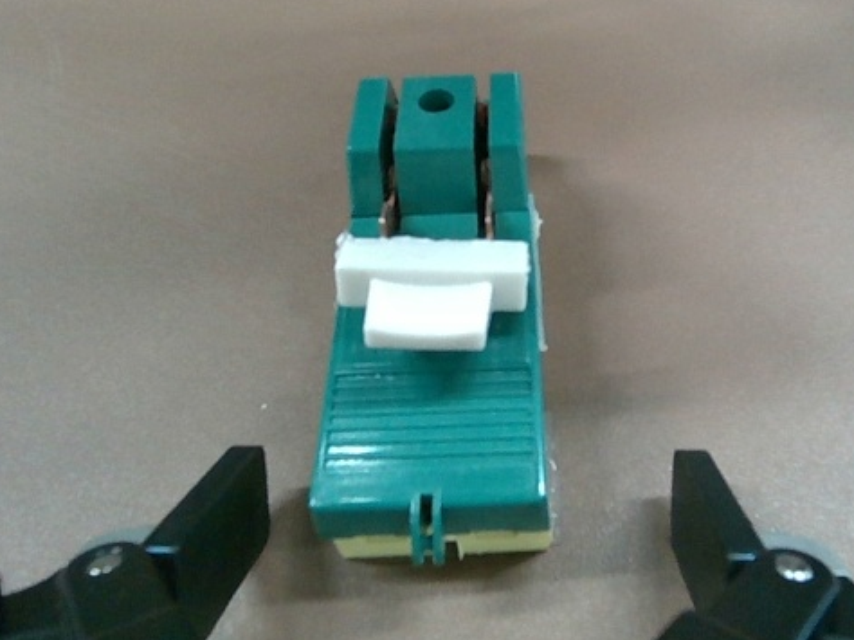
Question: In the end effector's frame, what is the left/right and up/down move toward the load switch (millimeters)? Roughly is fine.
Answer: left 4mm / up 45mm

